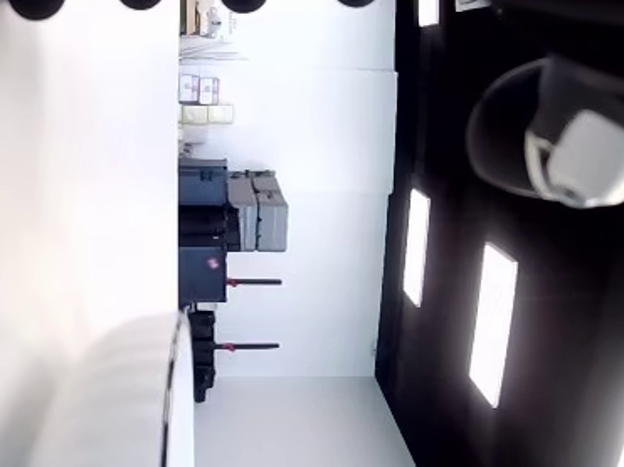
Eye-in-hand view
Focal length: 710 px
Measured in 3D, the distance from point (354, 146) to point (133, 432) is 4209 millimetres.
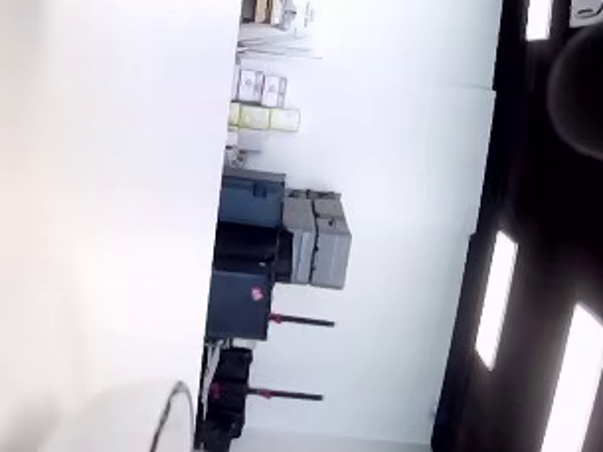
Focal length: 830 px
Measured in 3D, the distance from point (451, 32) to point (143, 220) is 3954 millimetres.
